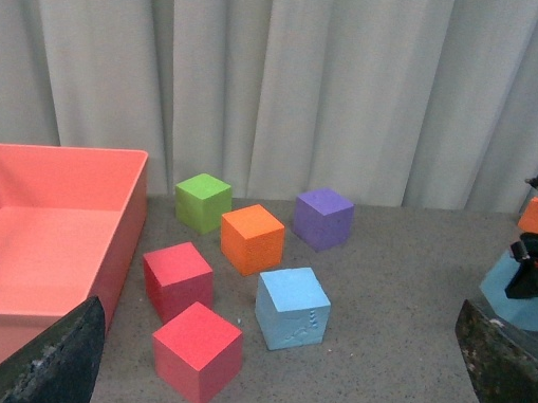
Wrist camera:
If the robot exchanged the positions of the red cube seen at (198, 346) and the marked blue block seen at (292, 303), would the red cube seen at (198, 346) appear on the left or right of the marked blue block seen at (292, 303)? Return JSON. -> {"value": "right"}
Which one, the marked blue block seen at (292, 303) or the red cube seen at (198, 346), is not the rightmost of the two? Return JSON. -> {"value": "the red cube"}
